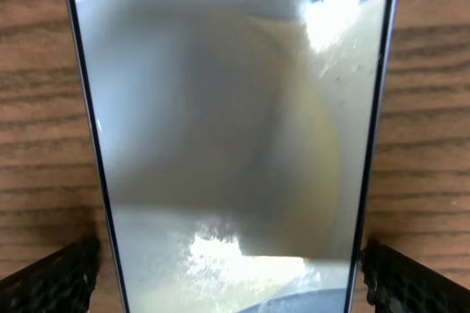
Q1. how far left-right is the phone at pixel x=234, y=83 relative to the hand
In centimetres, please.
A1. 0.1 cm right.

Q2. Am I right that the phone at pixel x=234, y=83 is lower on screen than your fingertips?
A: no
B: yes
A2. A

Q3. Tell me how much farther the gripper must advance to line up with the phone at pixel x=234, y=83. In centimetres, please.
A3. 0.8 cm.

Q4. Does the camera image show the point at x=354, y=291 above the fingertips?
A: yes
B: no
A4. B

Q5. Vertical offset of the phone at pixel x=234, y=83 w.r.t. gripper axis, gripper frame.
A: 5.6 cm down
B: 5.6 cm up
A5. B

